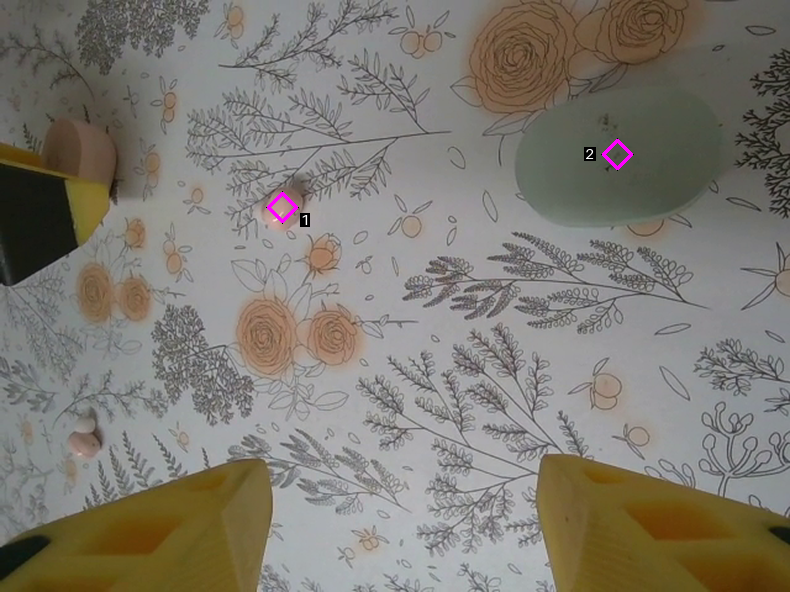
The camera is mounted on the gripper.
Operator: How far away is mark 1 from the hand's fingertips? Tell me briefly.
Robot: Around 15.9 cm, I'd say.
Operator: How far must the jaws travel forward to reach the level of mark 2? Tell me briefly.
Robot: 8.0 cm forward.
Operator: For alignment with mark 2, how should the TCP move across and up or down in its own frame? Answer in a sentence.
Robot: Shift it 6.6 cm to the right and 4.9 cm up.
